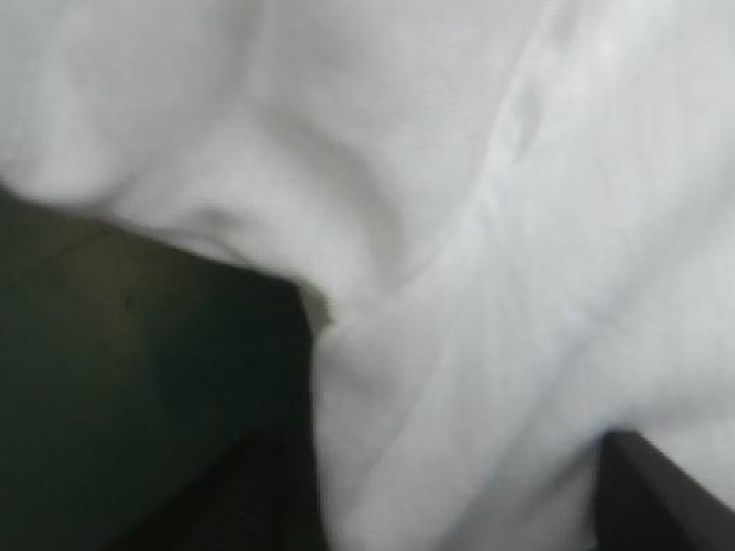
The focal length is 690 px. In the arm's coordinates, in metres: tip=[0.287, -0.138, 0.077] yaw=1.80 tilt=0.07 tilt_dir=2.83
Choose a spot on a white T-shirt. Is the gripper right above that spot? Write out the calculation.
White T-shirt: pixel (585, 209)
Spot straight below the gripper: (448, 480)
Gap right in the picture ≈ 0.022 m
Gap up in the picture ≈ 0.047 m
Picture right, in the arm's axes = (cos(yaw), sin(yaw)) = (cos(1.80), sin(1.80)) = (-0.227, 0.974)
Picture up, in the arm's axes = (-sin(yaw), cos(yaw)) = (-0.974, -0.227)
Move = gap right * picture right + gap up * picture up = 0.022 * (-0.227, 0.974) + 0.047 * (-0.974, -0.227) = (-0.051, 0.011) m
New position = tip + move = (0.287, -0.138) + (-0.051, 0.011) = (0.236, -0.127) m
Length of the move = sqrt((-0.051)^2 + 0.011^2) = 0.052 m
Lined up (within 0.02 m)? 0.052 >= 0.02, so no
